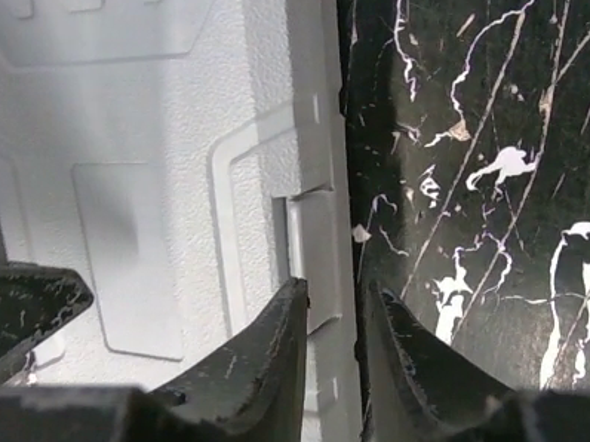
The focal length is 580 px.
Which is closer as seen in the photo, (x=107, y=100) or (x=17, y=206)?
(x=107, y=100)

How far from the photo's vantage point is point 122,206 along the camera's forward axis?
180 millimetres

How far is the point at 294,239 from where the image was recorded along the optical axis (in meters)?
0.162

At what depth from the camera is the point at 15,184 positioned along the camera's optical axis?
19.6cm

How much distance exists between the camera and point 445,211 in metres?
0.187

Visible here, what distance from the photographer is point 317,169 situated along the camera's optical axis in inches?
6.42

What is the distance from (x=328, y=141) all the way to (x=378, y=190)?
0.036 meters

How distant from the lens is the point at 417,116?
182mm

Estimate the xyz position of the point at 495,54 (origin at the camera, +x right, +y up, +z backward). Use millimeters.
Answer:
(60, 50, -168)

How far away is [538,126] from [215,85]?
95 mm

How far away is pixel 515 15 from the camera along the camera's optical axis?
0.533 ft

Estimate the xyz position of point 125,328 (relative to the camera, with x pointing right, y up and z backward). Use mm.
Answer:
(-55, -35, -193)

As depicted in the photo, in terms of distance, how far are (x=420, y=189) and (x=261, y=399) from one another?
12.6 centimetres

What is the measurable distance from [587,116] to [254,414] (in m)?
0.139

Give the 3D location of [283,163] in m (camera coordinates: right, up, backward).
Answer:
(-0.003, 0.015, -0.156)

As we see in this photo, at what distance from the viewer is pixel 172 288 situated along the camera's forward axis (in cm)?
18.0

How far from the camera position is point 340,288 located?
0.575 ft

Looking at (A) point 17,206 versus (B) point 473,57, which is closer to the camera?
(B) point 473,57

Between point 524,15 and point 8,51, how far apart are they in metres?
0.153

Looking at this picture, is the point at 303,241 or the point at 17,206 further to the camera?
the point at 17,206
